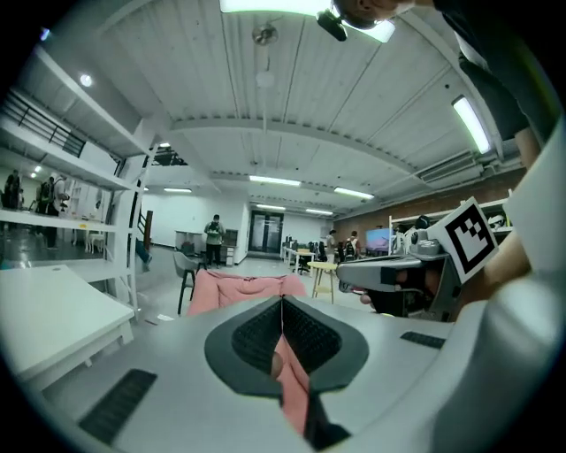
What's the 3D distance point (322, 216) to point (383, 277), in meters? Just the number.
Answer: 5.24
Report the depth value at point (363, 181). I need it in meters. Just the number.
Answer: 3.35
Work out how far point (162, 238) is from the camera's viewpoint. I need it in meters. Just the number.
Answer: 4.24
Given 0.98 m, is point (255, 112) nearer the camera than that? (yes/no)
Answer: no
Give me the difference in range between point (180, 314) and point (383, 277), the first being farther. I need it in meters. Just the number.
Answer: 1.22
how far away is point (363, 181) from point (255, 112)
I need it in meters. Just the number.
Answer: 3.24
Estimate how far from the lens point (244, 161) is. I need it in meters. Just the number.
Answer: 3.06
